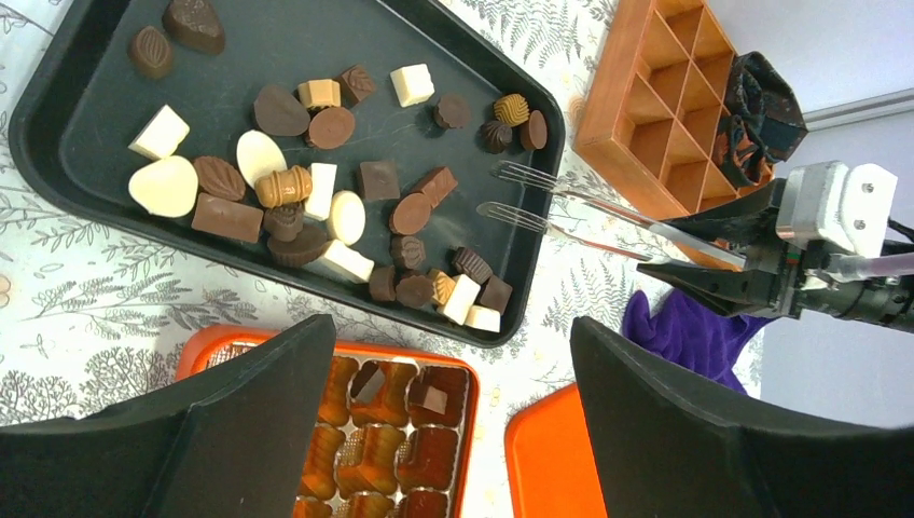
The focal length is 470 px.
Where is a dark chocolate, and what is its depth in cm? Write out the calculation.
Location: (226, 218)
Endpoints: (223, 235), (232, 202)
Apparent size = sqrt((232 - 223)^2 + (235 - 202)^2) = 34 px
Real size ≈ 2.0 cm
Depth = focal length * real size / apparent size = 470 * 2.0 / 34 = 27.6 cm
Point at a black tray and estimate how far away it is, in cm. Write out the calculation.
Location: (300, 40)
Endpoints: (52, 43), (547, 203)
Apparent size = sqrt((547 - 52)^2 + (203 - 43)^2) = 520 px
Real size ≈ 34.5 cm
Depth = focal length * real size / apparent size = 470 * 34.5 / 520 = 31.2 cm
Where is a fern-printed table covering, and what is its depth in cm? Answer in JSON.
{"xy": [112, 296], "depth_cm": 25.1}
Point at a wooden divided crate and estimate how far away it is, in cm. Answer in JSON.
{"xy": [655, 110], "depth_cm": 50.5}
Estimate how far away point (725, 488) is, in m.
0.06
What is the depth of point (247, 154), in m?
0.28
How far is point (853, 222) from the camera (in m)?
0.23
